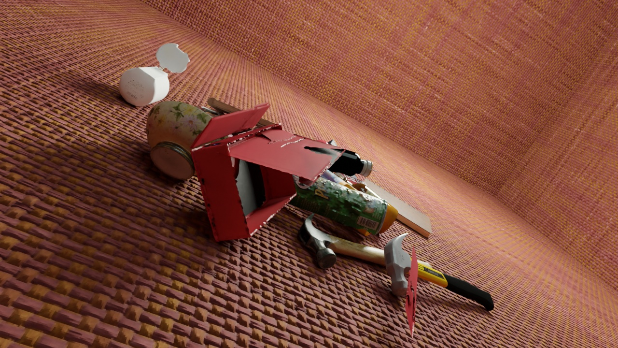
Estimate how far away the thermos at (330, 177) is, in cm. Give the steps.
Edges: (295, 176), (369, 234)
Actual span across the view ~ 19.8 cm
Span in pixels = sqrt((369 - 295)**2 + (234 - 176)**2) = 94 px
Focal length ~ 440 px
Distance from the camera = focal length * actual span / span in pixels = 440 * 19.8 / 94 = 92.7 cm
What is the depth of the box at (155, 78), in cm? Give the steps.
Edges: (124, 99), (187, 54)
Actual span across the view ~ 16.4 cm
Span in pixels = sqrt((187 - 124)**2 + (99 - 54)**2) = 77 px
Distance from the camera = focal length * actual span / span in pixels = 440 * 16.4 / 77 = 93.7 cm
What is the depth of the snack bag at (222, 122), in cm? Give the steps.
Edges: (203, 129), (252, 118)
Actual span across the view ~ 13.3 cm
Span in pixels = sqrt((252 - 203)**2 + (129 - 118)**2) = 50 px
Distance from the camera = focal length * actual span / span in pixels = 440 * 13.3 / 50 = 117.0 cm
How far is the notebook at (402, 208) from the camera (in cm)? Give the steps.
Edges: (363, 182), (431, 225)
Actual span across the view ~ 23.0 cm
Span in pixels = sqrt((431 - 363)**2 + (225 - 182)**2) = 80 px
Distance from the camera = focal length * actual span / span in pixels = 440 * 23.0 / 80 = 126.5 cm
